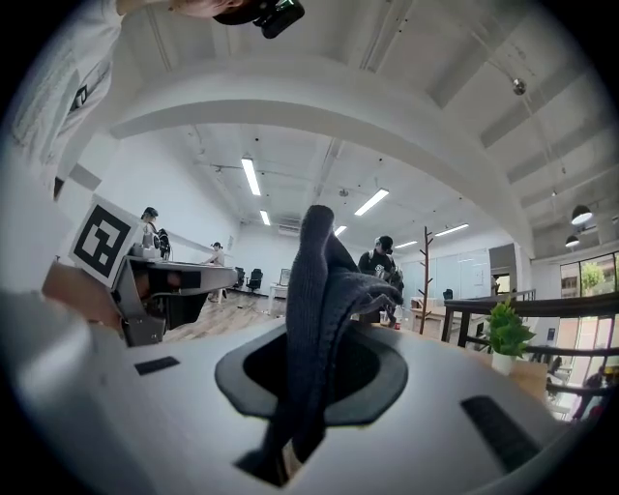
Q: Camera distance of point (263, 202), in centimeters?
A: 476.1 centimeters
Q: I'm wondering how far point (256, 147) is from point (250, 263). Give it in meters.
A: 4.249 meters
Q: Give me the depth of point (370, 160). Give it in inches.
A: 109.2 inches
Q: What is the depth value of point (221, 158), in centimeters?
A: 282.7 centimeters
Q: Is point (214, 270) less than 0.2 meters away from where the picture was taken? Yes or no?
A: yes
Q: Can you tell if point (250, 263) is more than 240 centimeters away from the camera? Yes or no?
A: yes
